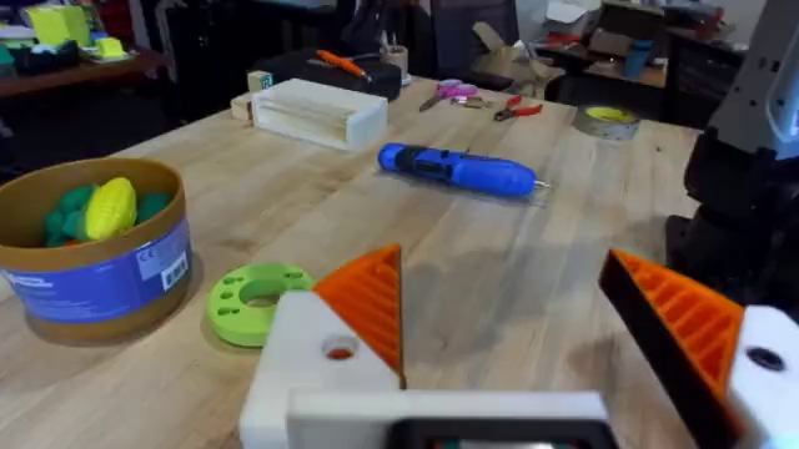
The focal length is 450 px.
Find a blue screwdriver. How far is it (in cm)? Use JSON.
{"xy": [490, 175], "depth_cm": 56.0}
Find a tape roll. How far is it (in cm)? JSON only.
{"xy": [606, 122], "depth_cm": 76.2}
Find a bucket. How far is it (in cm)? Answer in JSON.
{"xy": [98, 288], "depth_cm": 31.7}
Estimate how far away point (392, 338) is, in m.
0.148
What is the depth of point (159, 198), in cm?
39.3
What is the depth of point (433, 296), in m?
0.419
